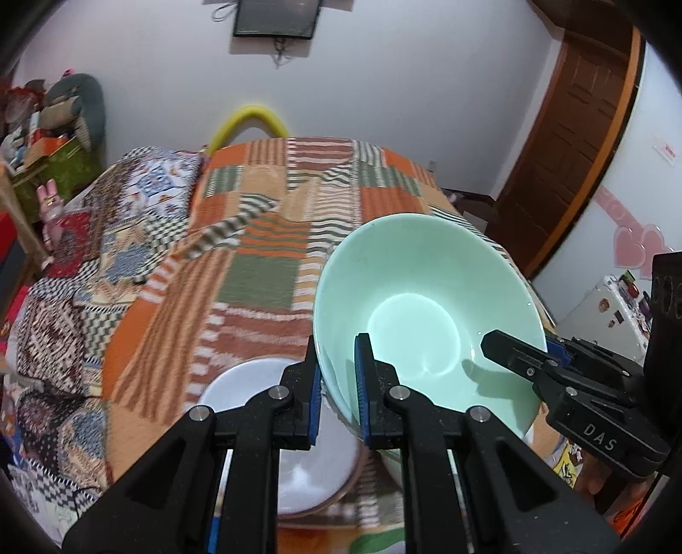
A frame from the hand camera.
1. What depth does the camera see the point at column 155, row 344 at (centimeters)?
Looks like 27.3 centimeters.
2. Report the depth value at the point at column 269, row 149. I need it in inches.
The depth is 26.5 inches.
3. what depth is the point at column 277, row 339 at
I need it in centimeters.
Its depth is about 30.7 centimeters.
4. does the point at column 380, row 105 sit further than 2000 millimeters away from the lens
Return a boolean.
false
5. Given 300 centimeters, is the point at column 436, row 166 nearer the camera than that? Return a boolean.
true
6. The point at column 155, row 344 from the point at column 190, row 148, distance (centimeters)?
I'd say 134.3 centimeters.
